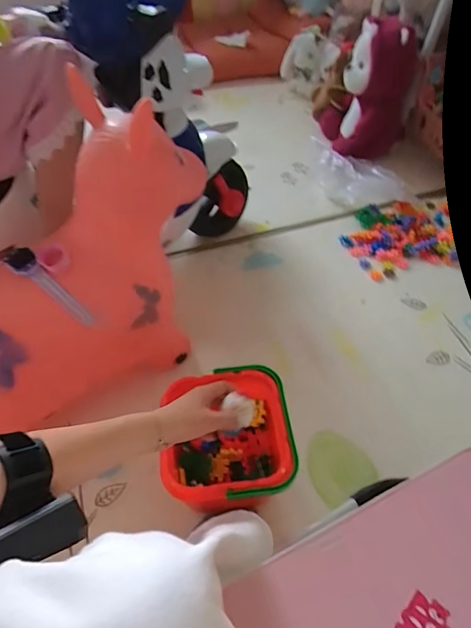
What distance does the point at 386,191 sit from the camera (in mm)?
1078

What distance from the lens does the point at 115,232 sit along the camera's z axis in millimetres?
639

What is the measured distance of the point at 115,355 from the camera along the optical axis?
71.3 centimetres

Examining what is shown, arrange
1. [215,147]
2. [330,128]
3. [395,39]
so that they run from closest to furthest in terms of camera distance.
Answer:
1. [215,147]
2. [395,39]
3. [330,128]

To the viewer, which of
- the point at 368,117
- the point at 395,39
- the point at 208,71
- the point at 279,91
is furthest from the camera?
the point at 279,91

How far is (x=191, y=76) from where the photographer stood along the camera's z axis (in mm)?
751

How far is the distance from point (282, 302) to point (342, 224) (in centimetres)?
31.5

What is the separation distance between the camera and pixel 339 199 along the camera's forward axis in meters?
1.084

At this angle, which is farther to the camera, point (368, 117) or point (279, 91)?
point (279, 91)

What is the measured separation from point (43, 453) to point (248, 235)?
0.804 metres

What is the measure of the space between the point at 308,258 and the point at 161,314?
426 mm

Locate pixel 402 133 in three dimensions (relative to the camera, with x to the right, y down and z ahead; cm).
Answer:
(47.8, -51.8, 118.6)

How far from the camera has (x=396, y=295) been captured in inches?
36.26

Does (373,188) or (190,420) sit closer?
(190,420)

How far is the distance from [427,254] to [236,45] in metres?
1.091

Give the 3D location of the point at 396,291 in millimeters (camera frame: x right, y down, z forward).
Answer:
(363, -51, 930)

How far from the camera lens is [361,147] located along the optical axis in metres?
1.177

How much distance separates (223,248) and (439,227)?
540 millimetres

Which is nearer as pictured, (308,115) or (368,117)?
(368,117)

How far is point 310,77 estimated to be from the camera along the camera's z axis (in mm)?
1403

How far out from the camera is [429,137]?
3.826 feet

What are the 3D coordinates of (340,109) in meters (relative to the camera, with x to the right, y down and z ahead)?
(0.317, -0.620, 1.252)

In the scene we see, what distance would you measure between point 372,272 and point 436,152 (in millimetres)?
488
